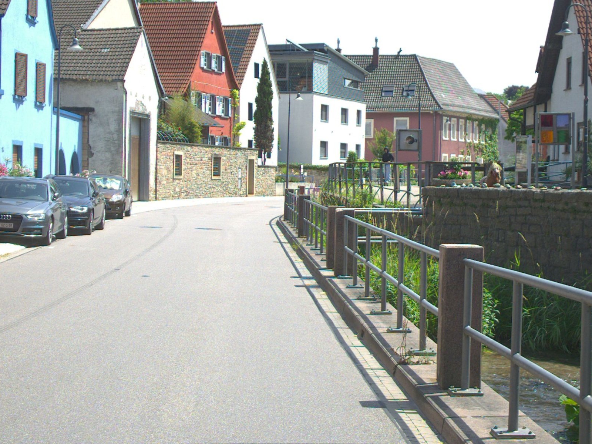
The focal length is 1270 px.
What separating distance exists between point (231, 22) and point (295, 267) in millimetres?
54926

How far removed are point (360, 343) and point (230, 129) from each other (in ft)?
212

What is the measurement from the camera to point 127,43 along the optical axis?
58845 millimetres

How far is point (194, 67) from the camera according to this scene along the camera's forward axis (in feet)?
243

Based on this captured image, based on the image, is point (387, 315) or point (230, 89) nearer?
point (387, 315)

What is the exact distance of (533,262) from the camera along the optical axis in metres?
18.5

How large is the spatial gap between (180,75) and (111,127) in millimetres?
17272

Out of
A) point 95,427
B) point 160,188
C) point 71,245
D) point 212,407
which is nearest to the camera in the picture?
point 95,427

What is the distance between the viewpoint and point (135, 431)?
8.28 meters

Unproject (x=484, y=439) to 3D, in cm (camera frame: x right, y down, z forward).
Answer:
(118, 136, 799)

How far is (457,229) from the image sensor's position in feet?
67.3

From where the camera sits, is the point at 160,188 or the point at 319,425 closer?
the point at 319,425

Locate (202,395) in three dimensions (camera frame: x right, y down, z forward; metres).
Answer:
(-0.73, 1.35, 9.91)

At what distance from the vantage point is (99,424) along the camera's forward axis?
8.49 metres

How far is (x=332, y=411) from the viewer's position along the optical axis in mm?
9315

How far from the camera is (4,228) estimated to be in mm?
27156

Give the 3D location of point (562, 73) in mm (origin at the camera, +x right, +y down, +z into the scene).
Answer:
(11377, -6313, 54317)

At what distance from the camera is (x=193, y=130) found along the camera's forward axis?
68263 millimetres

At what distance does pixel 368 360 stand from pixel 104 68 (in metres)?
46.5

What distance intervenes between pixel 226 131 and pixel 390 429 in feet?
228

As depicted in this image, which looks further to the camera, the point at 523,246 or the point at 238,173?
the point at 238,173

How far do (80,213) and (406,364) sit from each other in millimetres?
20818

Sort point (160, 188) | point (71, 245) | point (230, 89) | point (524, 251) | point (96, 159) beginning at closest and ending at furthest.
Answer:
point (524, 251) < point (71, 245) < point (96, 159) < point (160, 188) < point (230, 89)
